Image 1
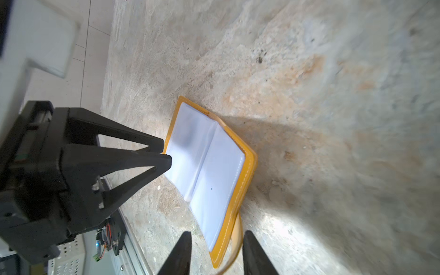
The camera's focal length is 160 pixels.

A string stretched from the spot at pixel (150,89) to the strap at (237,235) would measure 11 inches.
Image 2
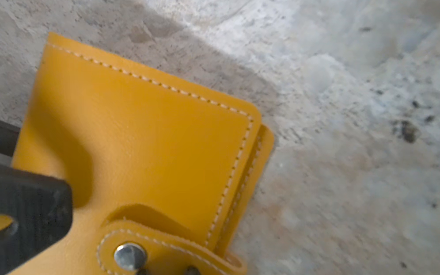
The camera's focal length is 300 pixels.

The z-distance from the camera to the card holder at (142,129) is 4 inches.
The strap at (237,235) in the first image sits 6 inches from the camera.
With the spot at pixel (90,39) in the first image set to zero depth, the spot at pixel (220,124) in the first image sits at -13 inches.
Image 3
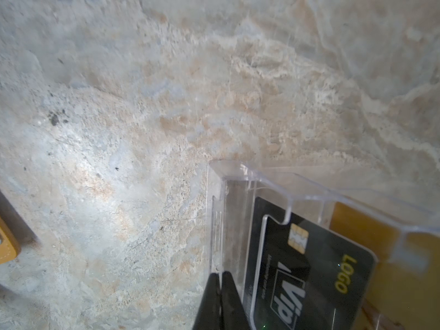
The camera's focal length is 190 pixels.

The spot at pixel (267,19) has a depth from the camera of 4 inches.
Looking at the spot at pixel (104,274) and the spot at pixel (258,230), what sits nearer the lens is the spot at pixel (258,230).
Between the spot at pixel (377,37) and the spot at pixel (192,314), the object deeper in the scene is the spot at pixel (192,314).
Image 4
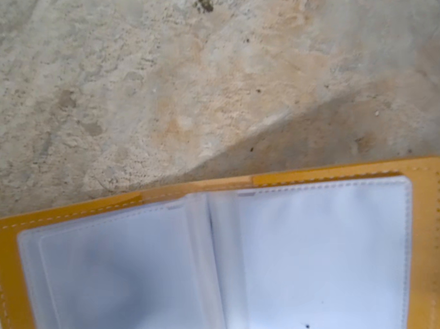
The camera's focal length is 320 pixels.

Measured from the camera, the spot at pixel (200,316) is 5 inches away.
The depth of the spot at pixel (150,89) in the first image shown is 12 inches.
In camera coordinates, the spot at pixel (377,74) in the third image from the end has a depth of 4 inches.
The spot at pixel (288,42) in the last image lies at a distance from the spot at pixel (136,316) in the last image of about 4 inches.
